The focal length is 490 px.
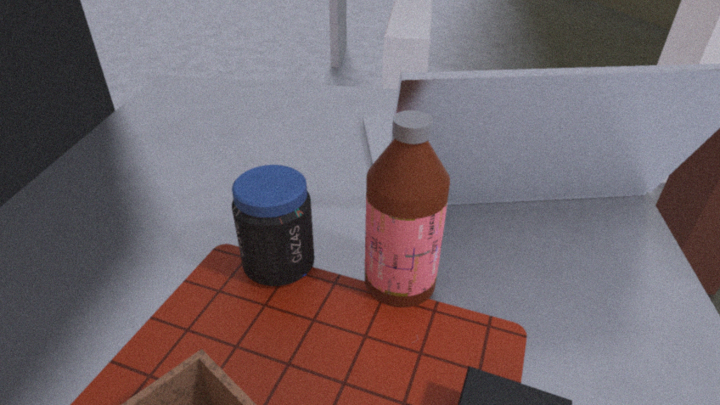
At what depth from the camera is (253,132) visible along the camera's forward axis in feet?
2.367

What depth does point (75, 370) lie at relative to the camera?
398mm

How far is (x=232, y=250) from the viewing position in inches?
20.14

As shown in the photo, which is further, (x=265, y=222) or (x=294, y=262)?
(x=294, y=262)

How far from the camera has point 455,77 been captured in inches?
15.69

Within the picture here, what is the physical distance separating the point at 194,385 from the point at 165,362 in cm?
9.2

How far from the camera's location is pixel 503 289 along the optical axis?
0.473m

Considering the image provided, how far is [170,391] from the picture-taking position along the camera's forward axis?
30.9cm

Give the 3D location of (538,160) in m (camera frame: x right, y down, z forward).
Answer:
(0.186, -0.044, 0.514)

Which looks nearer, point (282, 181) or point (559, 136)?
point (282, 181)

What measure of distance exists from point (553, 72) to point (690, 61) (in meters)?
1.547

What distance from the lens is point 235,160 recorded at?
0.659 meters

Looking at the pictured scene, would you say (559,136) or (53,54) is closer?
(559,136)

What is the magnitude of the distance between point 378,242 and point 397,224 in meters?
0.031

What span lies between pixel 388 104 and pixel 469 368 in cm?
52.5

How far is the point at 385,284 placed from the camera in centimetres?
43.9

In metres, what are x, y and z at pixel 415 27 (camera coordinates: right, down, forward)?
(0.169, -0.530, 1.498)
